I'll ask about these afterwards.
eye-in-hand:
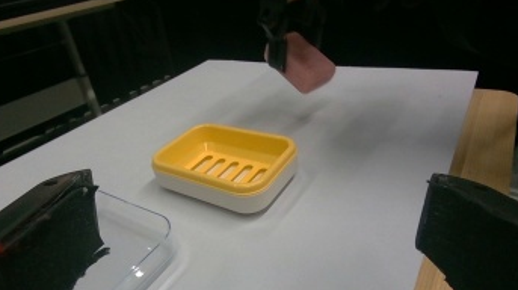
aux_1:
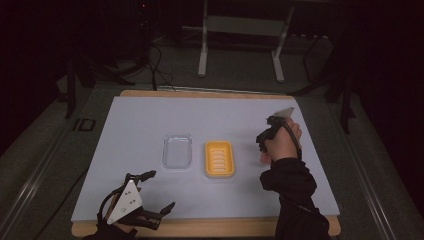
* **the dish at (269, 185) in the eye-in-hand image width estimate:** 13.6 centimetres
